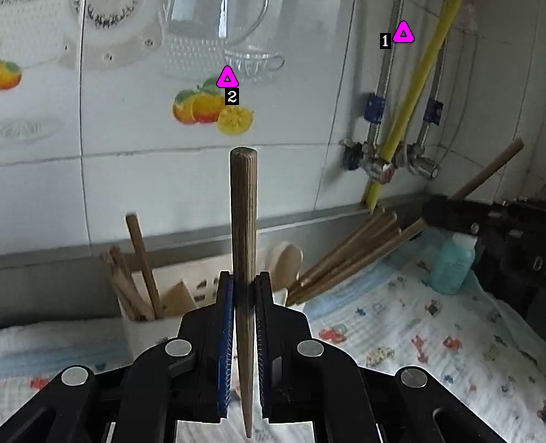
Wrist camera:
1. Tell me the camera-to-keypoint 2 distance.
0.344 m
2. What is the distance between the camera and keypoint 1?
0.443 m
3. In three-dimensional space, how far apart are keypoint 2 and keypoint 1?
0.311 m
